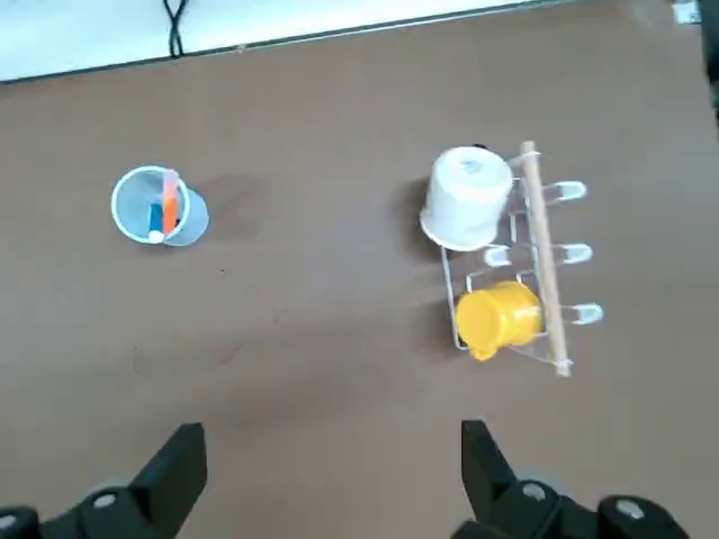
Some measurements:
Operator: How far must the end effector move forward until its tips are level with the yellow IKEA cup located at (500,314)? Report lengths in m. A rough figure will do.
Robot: Roughly 0.30 metres ahead of the tips.
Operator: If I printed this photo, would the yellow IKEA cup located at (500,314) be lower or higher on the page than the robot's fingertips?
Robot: In the photo, the yellow IKEA cup located at (500,314) appears higher than the robot's fingertips.
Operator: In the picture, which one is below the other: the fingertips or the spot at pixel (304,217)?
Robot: In the picture, the fingertips are below the spot at pixel (304,217).
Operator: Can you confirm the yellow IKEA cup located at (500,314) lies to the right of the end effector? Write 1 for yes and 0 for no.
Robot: 1
